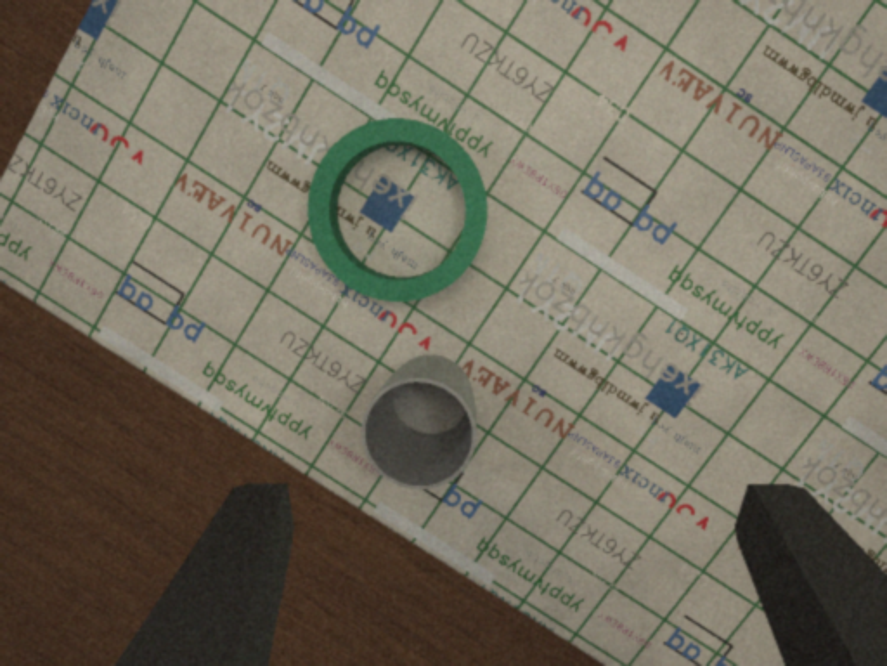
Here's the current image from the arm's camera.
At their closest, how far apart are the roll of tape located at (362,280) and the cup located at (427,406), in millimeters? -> 34
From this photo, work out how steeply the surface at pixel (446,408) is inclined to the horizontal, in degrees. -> 0
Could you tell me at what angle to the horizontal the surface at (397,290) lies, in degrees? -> 1
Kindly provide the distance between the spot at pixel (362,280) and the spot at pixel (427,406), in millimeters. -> 88
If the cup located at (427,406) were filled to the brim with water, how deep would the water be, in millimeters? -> 77
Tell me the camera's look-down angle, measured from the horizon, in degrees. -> 80
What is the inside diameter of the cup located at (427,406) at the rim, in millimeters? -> 54
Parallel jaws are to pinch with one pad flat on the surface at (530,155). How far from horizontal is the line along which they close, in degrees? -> 90
